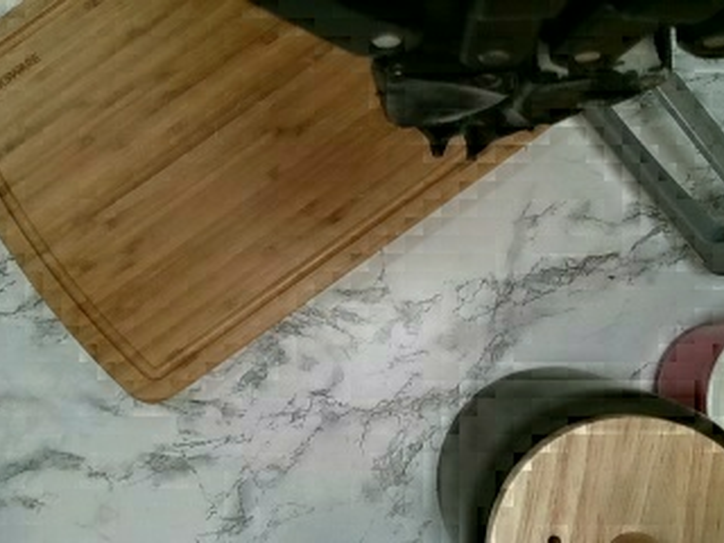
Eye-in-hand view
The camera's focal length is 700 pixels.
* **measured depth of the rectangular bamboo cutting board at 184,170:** 489 mm
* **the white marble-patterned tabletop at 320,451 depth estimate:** 501 mm
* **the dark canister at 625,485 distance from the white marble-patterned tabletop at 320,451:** 219 mm
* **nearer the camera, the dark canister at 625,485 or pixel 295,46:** the dark canister at 625,485
